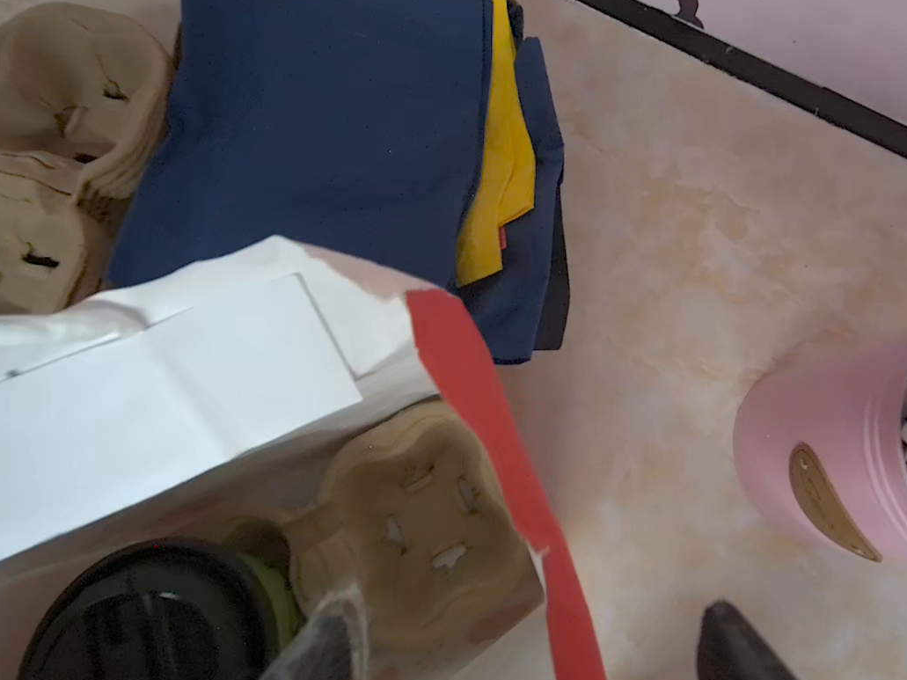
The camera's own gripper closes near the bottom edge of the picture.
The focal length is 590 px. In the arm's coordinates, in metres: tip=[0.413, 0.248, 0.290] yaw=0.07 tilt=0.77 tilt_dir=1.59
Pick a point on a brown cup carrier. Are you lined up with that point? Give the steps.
Brown cup carrier: at (423, 522)
Going straight down, the gripper lands at: (493, 533)
Offset right in the image ~ -0.042 m
Offset up in the image ~ 0.007 m
Image right, in the arm's axes = (cos(yaw), sin(yaw)) = (cos(0.07), sin(0.07)) = (0.998, 0.070)
Image up, in the arm's axes = (-sin(yaw), cos(yaw)) = (-0.070, 0.998)
Move = offset right * image right + offset up * image up = -0.042 * (0.998, 0.070) + 0.007 * (-0.070, 0.998) = (-0.042, 0.004) m
Goal = tip + move = (0.413, 0.248) + (-0.042, 0.004) = (0.371, 0.252) m
Distance to move = sqrt((-0.042)**2 + 0.004**2) = 0.042 m
Lined up (within 0.02 m)? 0.042 >= 0.02, so no
